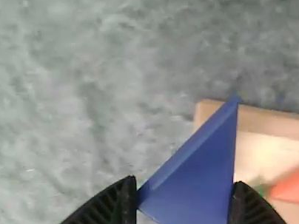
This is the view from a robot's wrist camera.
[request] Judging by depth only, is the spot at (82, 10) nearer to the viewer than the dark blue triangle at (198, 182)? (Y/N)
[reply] N
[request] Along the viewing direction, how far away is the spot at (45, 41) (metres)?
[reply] Roughly 0.177 metres.
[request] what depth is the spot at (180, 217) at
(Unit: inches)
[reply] It's roughly 4.8 inches from the lens.
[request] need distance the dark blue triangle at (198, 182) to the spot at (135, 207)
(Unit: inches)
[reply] Looks like 1.0 inches.
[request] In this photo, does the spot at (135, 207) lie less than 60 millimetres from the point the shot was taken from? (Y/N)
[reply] N
